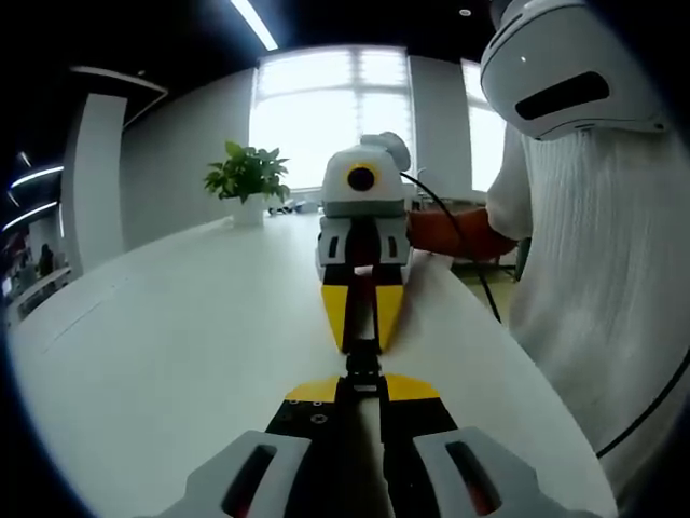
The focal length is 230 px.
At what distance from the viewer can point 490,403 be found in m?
0.10

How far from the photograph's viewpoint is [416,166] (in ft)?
6.95

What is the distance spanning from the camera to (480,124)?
1929 millimetres

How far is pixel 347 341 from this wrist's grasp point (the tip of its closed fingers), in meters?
0.03

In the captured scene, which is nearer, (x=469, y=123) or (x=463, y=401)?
(x=463, y=401)

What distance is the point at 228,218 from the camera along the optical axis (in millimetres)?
1237

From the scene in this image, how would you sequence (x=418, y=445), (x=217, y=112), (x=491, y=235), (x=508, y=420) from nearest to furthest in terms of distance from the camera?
1. (x=418, y=445)
2. (x=508, y=420)
3. (x=491, y=235)
4. (x=217, y=112)

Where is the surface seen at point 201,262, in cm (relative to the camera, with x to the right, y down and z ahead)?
(-29.9, -1.6, 37.4)

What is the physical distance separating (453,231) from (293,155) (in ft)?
7.59

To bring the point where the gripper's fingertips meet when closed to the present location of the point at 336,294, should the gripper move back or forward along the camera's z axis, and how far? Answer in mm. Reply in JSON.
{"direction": "forward", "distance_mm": 49}

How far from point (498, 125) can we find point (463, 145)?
650 millimetres

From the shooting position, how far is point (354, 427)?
97mm

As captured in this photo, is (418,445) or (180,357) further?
(180,357)

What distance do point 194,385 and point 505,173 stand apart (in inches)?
17.00

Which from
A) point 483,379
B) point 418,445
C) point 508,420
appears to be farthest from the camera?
point 483,379

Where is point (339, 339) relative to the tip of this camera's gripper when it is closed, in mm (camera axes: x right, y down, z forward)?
(-8, -3, 30)

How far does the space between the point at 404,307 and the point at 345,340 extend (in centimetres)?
8.2

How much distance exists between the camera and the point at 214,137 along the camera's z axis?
193.2 centimetres

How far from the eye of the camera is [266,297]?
241mm

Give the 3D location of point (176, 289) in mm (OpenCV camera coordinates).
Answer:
(-258, 27, 257)

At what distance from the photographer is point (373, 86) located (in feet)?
6.24

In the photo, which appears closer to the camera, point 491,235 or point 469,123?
point 491,235

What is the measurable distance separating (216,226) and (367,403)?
109.9cm

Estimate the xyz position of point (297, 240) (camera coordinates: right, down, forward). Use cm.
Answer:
(-13.4, -7.1, 51.9)

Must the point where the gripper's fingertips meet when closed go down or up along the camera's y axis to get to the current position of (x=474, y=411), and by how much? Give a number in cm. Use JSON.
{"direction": "down", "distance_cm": 2.8}

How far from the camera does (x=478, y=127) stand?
194.6 centimetres

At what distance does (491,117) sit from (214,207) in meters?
3.41
